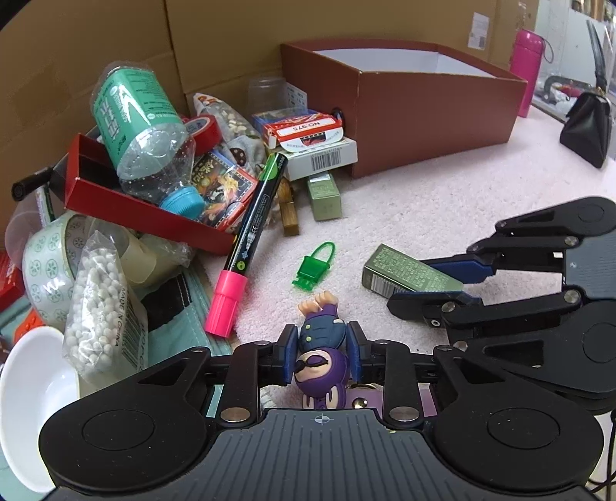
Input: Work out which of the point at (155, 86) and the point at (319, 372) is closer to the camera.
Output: point at (319, 372)
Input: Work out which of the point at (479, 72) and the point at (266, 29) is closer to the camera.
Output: point at (266, 29)
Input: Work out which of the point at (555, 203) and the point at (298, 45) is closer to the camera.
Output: point at (555, 203)
